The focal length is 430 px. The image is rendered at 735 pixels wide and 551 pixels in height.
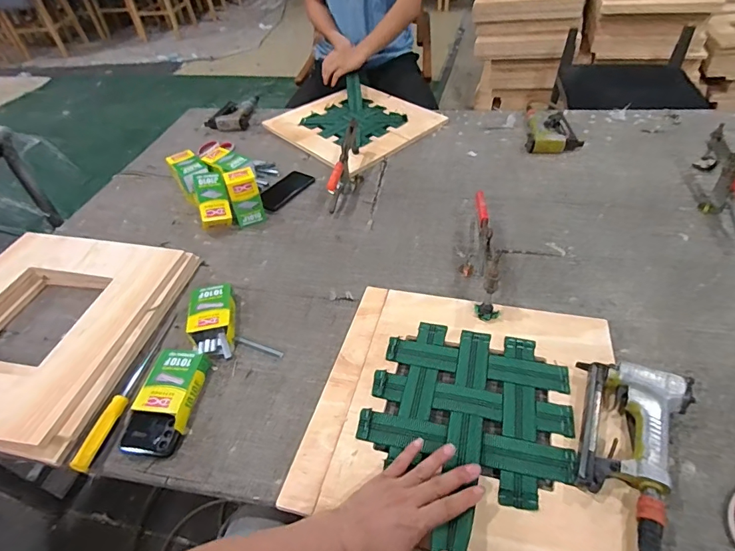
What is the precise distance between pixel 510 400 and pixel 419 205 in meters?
0.534

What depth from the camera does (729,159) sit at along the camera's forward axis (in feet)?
2.967

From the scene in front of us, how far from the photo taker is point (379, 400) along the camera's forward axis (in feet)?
2.132

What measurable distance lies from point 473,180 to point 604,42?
134.8cm

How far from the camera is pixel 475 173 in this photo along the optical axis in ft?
3.596

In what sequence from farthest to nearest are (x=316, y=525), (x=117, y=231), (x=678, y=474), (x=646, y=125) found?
(x=646, y=125) > (x=117, y=231) > (x=678, y=474) > (x=316, y=525)

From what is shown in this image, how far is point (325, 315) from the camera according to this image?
792mm

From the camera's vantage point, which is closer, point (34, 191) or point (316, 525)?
point (316, 525)

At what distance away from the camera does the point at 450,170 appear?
3.649ft

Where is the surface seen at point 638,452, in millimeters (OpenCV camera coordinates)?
(342, 224, 545)

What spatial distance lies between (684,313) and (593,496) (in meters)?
0.388

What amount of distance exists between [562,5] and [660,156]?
1.083 m

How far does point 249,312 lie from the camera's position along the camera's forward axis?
2.679ft

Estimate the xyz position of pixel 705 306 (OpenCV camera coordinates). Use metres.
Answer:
(0.580, 0.053, 0.741)

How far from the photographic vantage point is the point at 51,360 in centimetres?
71.0

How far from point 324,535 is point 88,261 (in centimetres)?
73.9

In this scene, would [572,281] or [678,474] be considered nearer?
[678,474]

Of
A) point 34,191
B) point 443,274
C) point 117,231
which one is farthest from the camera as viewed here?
point 34,191

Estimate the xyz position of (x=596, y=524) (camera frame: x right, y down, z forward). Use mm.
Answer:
(270, 294, 508)

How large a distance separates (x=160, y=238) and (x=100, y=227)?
0.173m

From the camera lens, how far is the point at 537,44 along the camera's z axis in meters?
1.904

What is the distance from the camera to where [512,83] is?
80.91 inches

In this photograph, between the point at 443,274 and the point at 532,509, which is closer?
the point at 532,509
